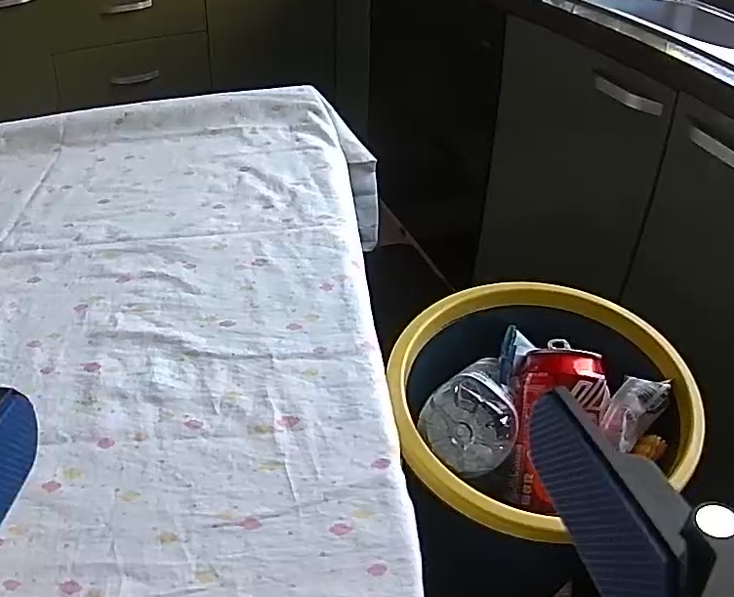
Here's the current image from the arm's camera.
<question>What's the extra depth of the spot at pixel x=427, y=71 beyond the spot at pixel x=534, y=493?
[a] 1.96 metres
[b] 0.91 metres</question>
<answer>b</answer>
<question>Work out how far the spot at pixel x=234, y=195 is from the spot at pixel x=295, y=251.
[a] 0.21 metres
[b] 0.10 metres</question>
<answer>b</answer>
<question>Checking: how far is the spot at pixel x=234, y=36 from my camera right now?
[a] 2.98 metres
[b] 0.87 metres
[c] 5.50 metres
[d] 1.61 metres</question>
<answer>d</answer>
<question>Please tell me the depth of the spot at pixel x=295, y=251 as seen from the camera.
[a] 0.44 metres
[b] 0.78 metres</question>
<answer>a</answer>
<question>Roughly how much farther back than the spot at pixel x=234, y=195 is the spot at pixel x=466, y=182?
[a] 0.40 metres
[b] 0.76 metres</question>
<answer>b</answer>
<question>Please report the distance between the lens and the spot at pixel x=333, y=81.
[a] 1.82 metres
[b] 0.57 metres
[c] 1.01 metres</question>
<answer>a</answer>
